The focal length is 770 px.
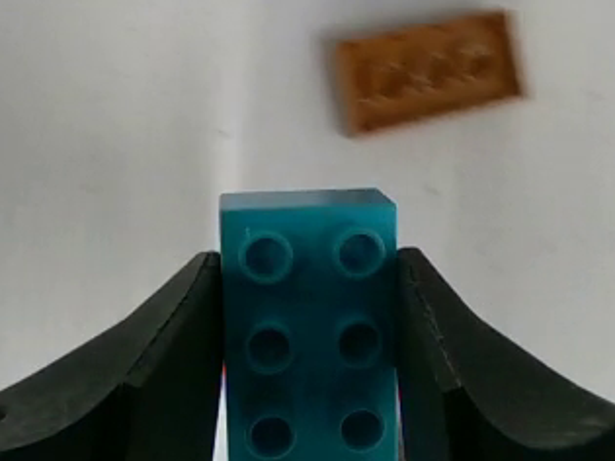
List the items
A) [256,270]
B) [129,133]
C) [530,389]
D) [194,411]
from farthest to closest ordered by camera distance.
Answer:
1. [129,133]
2. [256,270]
3. [194,411]
4. [530,389]

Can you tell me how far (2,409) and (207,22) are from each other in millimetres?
175

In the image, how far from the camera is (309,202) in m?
0.140

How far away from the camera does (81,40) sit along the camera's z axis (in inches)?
8.85

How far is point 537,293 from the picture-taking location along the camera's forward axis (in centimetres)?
27.1

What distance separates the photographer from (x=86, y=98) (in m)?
0.226

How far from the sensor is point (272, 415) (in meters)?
0.140

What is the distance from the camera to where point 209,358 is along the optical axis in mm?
124

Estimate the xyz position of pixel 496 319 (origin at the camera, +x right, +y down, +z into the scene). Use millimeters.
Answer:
(65, 30, 267)

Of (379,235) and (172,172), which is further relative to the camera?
(172,172)

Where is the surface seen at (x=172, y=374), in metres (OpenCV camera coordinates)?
(-0.017, 0.018, 0.100)

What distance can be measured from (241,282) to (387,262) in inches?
1.02

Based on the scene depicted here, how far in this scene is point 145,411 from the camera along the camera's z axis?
86 mm

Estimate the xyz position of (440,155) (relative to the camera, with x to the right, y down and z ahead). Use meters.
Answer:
(0.045, -0.025, 0.258)

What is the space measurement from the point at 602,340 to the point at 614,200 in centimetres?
5.1

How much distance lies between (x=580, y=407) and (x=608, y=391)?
8.89 inches

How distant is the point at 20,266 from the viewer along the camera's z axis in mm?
224

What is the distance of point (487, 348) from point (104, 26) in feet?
0.563

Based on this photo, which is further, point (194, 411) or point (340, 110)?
point (340, 110)

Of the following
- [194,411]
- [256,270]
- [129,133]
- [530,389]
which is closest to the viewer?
[530,389]

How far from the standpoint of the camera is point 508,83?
10.00 inches

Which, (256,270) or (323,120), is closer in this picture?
(256,270)

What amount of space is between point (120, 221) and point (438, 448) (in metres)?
0.165
